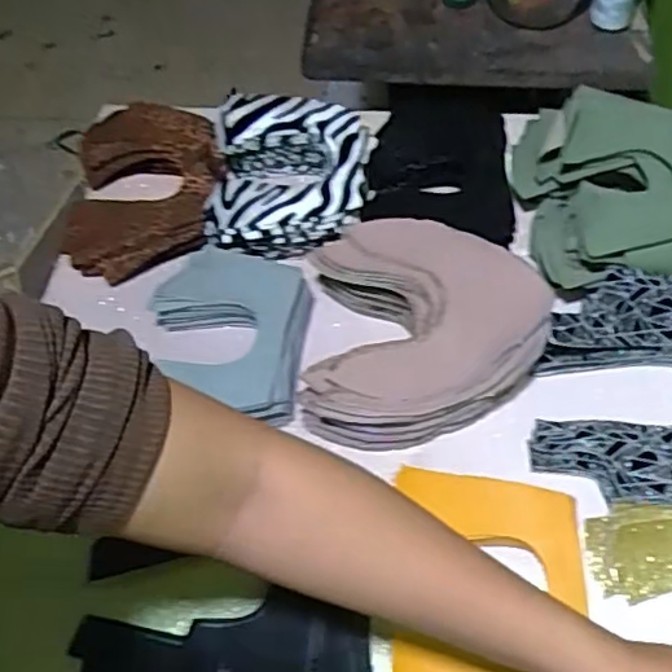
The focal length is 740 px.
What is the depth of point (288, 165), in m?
0.647
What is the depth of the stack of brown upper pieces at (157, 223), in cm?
69.0
